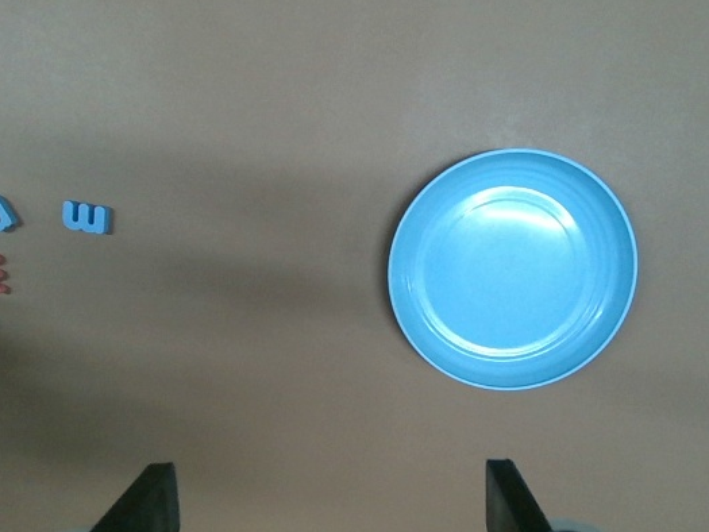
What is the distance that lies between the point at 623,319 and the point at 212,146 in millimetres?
362

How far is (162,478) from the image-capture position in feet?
0.45

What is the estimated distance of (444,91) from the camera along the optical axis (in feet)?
1.36

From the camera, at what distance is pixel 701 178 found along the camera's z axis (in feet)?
1.35

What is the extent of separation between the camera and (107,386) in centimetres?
48.5

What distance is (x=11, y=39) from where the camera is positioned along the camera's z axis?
430mm

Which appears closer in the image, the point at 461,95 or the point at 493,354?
the point at 461,95

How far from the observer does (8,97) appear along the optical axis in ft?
1.44

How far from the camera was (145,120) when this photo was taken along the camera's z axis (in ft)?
1.43

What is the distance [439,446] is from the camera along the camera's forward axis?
47.3cm

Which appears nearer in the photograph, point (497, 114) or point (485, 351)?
point (497, 114)

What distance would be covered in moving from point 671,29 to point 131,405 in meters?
0.56

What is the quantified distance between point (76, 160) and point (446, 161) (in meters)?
0.31

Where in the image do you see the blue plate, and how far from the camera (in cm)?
(513, 270), 43.1 cm

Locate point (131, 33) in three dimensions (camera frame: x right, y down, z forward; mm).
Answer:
(-178, -186, 423)

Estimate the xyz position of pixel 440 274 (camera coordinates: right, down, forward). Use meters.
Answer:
(0.072, 0.007, 0.435)

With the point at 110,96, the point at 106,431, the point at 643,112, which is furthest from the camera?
the point at 106,431

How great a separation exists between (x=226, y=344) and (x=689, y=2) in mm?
464
